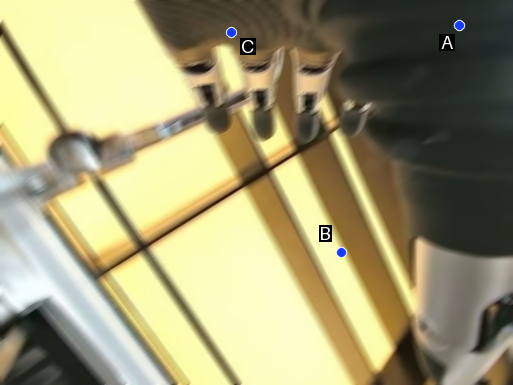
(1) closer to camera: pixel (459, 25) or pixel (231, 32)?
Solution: The closer one is pixel (459, 25).
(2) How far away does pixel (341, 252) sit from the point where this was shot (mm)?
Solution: The camera is 802 mm from pixel (341, 252).
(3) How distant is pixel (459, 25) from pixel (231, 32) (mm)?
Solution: About 56 mm.
